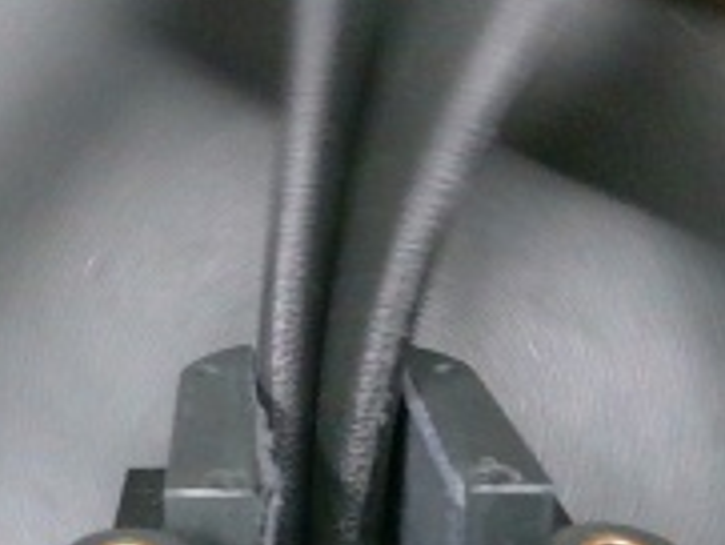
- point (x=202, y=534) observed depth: 7 cm
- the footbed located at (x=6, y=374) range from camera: 14 cm
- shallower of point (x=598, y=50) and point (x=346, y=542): point (x=346, y=542)
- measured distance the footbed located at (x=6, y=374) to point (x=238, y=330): 4 cm
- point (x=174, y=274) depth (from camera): 14 cm
